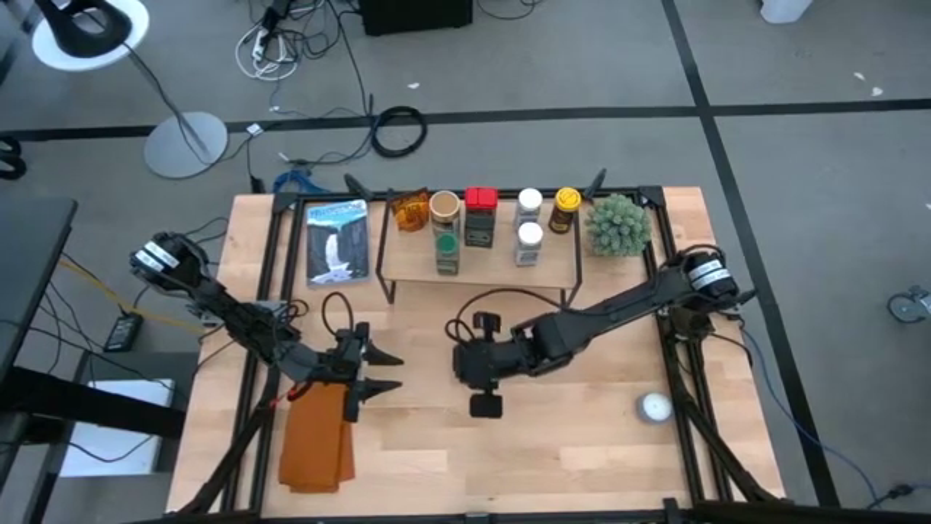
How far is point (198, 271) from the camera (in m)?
0.752
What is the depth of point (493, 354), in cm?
67.2
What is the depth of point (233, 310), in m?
0.754
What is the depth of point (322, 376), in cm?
84.6
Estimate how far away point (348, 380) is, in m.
0.855
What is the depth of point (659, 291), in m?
0.653
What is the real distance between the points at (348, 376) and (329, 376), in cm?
3.8
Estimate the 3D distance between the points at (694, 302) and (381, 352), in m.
0.557
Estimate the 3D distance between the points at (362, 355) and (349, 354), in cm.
8.9
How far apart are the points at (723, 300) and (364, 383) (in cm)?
60.1
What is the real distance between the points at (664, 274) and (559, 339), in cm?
17.5
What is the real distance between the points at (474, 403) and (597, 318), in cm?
26.2
